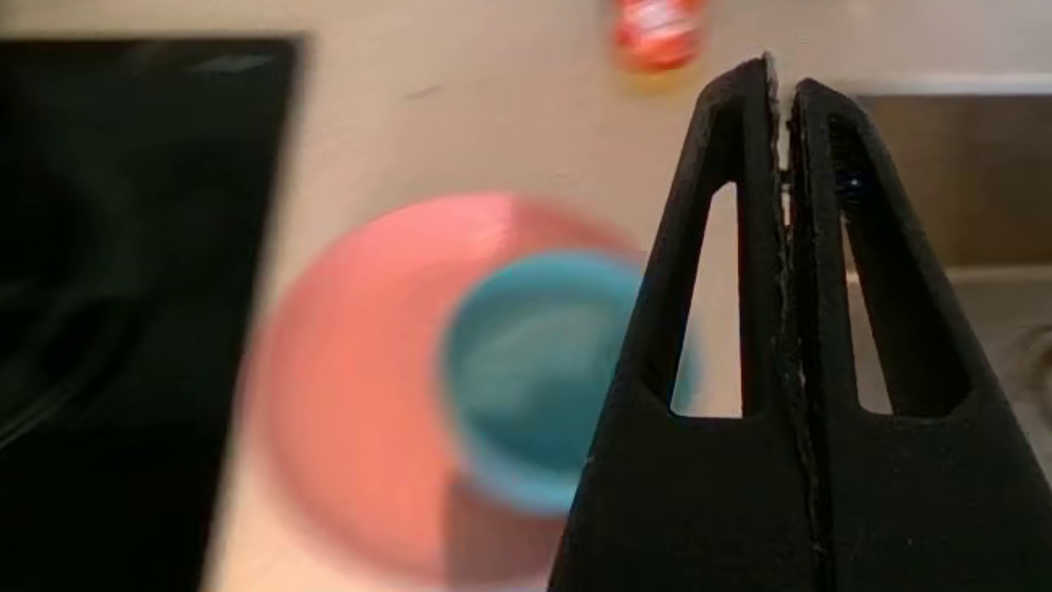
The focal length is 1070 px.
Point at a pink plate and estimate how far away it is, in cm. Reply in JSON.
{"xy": [347, 366], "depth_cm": 50.4}
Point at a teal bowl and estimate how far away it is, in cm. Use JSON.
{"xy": [533, 338], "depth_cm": 52.5}
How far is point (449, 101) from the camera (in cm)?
64.3
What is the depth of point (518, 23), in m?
0.69
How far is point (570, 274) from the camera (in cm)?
51.5
